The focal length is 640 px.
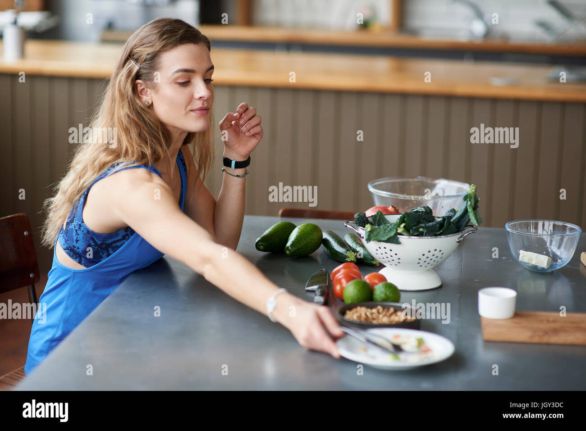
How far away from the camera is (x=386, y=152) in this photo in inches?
125

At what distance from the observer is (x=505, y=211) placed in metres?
3.17

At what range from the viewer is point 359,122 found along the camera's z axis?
10.4 feet

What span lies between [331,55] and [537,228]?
11.1 ft

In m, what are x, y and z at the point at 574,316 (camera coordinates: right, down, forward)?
(0.56, 0.20, 1.26)

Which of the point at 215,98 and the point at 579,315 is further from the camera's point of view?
the point at 215,98

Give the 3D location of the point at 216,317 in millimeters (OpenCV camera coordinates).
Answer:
(-153, 204, 1272)

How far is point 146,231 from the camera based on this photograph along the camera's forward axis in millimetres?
1347

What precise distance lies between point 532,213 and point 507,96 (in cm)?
59

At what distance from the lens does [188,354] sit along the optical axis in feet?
3.61

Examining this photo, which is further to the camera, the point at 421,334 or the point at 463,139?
the point at 463,139

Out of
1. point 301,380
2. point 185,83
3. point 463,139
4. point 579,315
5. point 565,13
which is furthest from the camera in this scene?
point 565,13

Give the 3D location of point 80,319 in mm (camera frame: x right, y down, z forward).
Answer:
(-512, 251, 1533)

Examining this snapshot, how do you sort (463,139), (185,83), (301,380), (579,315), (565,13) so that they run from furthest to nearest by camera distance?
(565,13) > (463,139) > (185,83) > (579,315) > (301,380)

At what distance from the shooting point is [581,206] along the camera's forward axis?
3109mm

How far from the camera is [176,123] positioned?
5.25 feet

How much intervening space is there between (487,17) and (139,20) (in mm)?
3101

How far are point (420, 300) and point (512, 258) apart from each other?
47cm

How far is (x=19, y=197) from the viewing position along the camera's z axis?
3.30 meters

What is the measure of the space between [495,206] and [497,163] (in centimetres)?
21

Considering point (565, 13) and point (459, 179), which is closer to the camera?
point (459, 179)

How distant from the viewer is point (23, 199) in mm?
3311

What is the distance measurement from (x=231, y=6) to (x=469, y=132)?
364 cm
